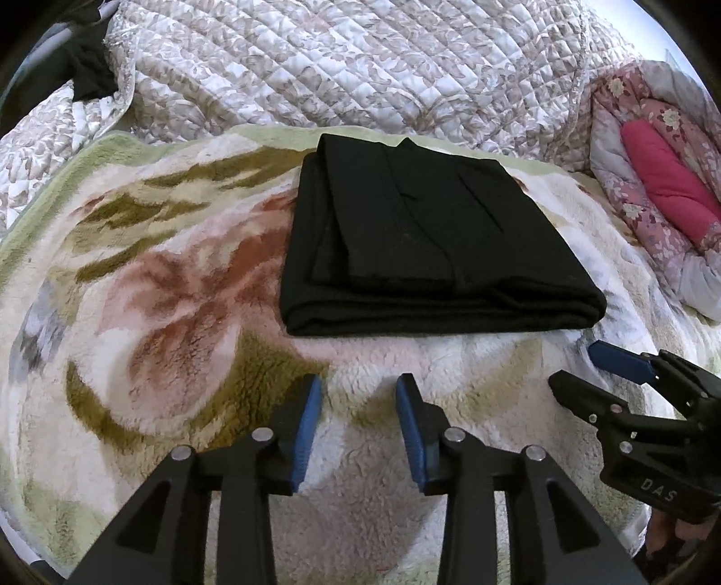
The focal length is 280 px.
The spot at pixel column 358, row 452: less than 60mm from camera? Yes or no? no
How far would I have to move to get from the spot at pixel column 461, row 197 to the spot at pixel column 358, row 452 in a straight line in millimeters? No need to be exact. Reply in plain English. The actual distance between the spot at pixel column 461, row 197 and the spot at pixel column 358, row 452 is close to 186mm.
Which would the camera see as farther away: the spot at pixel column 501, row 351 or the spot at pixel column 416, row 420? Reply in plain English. Looking at the spot at pixel column 501, row 351 and the spot at pixel column 416, row 420, the one further back is the spot at pixel column 501, row 351.
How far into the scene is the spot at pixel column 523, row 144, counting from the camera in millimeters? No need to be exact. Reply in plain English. By my estimate, the spot at pixel column 523, row 144 is 362mm from the camera.
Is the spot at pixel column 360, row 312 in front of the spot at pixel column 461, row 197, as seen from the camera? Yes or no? yes
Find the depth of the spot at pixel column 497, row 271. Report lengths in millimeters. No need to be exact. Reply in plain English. The depth of the spot at pixel column 497, row 271 is 129mm.
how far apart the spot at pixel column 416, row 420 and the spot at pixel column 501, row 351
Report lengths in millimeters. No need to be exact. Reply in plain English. Going straight from the spot at pixel column 416, row 420 to the spot at pixel column 501, row 351 covers 80mm.
